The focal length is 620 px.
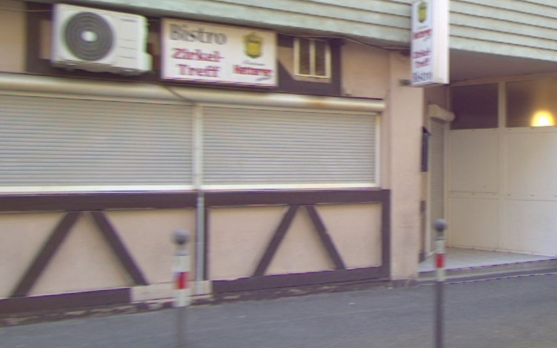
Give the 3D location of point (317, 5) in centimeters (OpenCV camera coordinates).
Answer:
(46, -182, 703)

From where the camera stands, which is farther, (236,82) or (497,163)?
(497,163)

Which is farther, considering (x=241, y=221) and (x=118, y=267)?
(x=241, y=221)

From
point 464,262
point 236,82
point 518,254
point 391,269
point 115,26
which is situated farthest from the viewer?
point 464,262

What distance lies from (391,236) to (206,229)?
231 centimetres

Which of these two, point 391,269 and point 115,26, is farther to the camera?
point 391,269

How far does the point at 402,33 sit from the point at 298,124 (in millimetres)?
1656

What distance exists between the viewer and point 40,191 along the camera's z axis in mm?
6449

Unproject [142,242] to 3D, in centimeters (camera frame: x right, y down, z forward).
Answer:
(-133, 66, 671)

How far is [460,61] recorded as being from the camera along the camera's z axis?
345 inches

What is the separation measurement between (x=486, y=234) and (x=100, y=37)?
6.74 m

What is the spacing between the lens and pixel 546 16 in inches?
325

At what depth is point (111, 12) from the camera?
625 centimetres

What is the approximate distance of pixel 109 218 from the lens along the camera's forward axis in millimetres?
6608

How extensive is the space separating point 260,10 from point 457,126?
5.02 m

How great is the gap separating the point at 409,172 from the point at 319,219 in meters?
1.32

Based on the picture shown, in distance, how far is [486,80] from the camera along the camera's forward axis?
9.97 m

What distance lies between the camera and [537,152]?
9.37 meters

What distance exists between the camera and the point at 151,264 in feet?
22.2

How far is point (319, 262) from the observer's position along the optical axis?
292 inches

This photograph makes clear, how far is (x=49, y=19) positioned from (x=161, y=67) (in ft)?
3.44

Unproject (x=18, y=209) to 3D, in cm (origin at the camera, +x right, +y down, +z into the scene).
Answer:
(-233, 31, 629)

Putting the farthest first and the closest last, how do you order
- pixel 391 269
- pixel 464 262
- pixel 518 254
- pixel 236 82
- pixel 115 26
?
pixel 464 262, pixel 518 254, pixel 391 269, pixel 236 82, pixel 115 26
